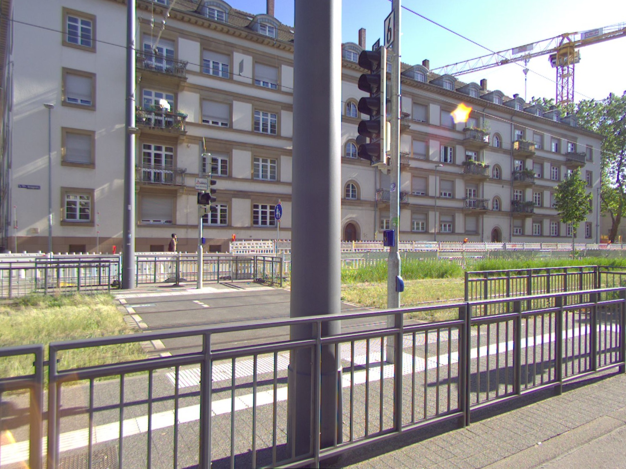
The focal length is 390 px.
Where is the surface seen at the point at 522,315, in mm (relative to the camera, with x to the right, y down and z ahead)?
(4183, 1550, 7839)

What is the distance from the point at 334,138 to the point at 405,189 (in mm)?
32635

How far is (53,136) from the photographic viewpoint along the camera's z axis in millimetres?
20376

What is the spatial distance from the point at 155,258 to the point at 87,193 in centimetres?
1204

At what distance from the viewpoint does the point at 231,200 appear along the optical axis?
2571 centimetres

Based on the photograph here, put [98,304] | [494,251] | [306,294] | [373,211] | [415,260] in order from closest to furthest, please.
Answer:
1. [98,304]
2. [306,294]
3. [415,260]
4. [494,251]
5. [373,211]

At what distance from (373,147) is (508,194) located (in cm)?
4292

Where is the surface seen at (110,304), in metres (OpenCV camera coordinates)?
(-4.47, 1.48, 8.34)

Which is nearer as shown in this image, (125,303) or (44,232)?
(125,303)

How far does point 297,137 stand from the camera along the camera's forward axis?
98.9 inches

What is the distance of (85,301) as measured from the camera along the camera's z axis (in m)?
8.84

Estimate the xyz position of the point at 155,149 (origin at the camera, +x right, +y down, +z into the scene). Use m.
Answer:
(-9.70, -5.01, 23.38)

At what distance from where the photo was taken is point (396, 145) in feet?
15.3

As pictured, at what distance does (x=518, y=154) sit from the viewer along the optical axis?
1702 inches

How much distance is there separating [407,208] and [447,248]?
46.8 ft

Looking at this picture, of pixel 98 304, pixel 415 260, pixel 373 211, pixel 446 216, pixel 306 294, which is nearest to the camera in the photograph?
pixel 98 304

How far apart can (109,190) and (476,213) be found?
109ft

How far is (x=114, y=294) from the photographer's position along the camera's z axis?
9.94 metres

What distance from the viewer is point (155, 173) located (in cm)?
2364

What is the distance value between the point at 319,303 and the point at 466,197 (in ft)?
111

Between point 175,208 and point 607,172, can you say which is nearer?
point 175,208

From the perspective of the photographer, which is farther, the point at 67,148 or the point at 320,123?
the point at 67,148

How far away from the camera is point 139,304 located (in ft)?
28.0
